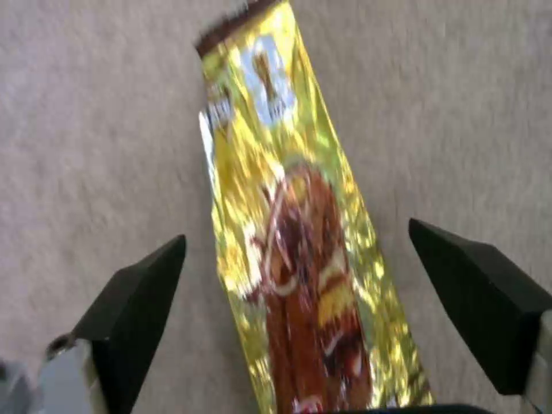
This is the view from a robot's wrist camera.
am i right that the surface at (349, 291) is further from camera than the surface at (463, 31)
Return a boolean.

false

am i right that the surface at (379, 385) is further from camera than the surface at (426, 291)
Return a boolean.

false

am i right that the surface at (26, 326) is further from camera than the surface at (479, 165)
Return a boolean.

false

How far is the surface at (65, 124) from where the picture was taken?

14 cm

